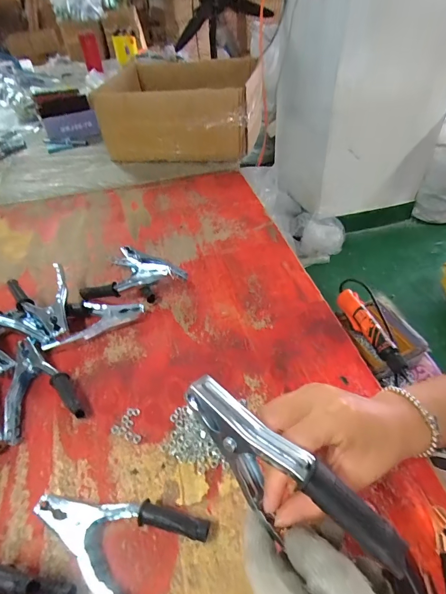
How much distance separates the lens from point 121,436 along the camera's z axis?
0.362 metres

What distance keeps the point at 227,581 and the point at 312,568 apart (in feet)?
0.387

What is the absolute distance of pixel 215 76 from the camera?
1057 mm

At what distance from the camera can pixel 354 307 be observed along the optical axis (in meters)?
0.802

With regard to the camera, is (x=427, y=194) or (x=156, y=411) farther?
(x=427, y=194)

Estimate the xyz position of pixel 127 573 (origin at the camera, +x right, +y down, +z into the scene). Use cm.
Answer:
(-7.9, 23.0, 27.8)

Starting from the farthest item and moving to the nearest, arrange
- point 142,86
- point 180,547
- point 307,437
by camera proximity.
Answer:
point 142,86, point 180,547, point 307,437

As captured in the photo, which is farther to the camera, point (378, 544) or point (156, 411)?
point (156, 411)

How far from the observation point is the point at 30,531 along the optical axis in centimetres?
30.4

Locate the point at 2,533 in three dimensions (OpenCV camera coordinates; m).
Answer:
(-0.201, 0.216, 0.306)

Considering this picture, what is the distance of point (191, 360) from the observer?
1.435ft

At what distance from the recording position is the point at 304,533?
21.1cm

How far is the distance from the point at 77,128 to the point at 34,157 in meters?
0.188

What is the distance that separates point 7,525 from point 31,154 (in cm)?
103.2

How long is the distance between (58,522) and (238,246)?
1.522ft

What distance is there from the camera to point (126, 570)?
0.918 feet

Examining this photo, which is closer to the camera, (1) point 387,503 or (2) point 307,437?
(2) point 307,437

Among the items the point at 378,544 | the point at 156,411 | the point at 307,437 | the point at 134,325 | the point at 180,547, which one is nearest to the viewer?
the point at 378,544

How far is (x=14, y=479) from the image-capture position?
340 mm

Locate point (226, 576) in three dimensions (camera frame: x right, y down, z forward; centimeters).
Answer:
(0.3, 22.9, 27.5)

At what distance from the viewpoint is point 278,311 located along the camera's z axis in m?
0.485

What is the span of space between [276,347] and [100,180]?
661mm

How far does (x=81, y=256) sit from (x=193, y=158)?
46.3 cm
